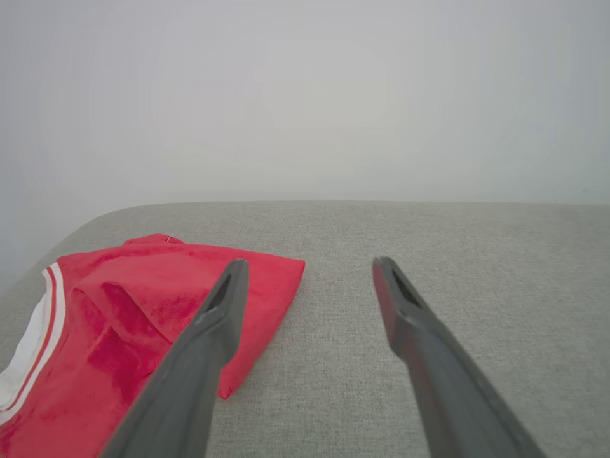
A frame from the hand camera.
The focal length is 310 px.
The distance from the camera to the garment @ (x=117, y=318) comes out to 20.2 cm.
Of the point at (x=137, y=284) and the point at (x=378, y=35), the one farther from the camera is the point at (x=378, y=35).
The camera sees the point at (x=536, y=116) at a depth of 52.7 cm.
The point at (x=51, y=392) is at a depth of 19.4 cm.
